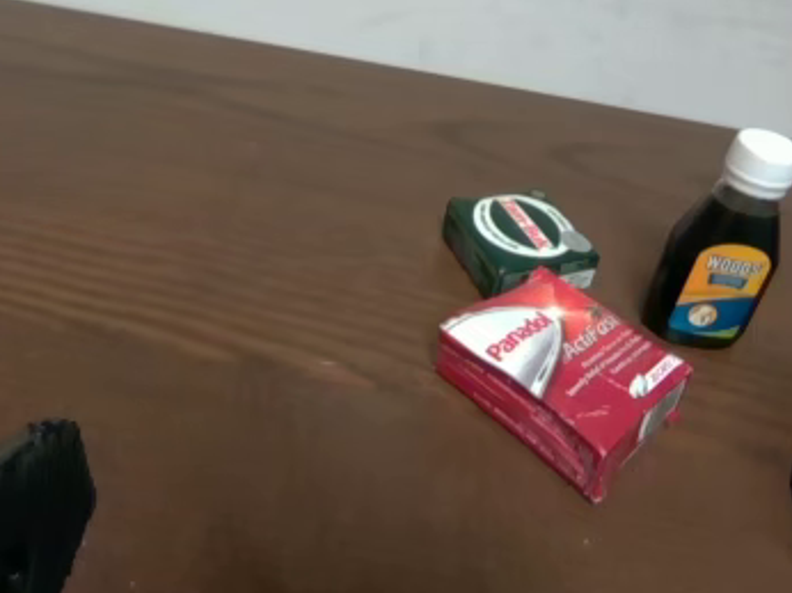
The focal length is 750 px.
Compared with the fingertips, the dark green Zam-Buk ointment box at (513,236) sits off to the side by 1.8 inches to the right.
In this image, the depth of the dark green Zam-Buk ointment box at (513,236) is roughly 15.3 inches.
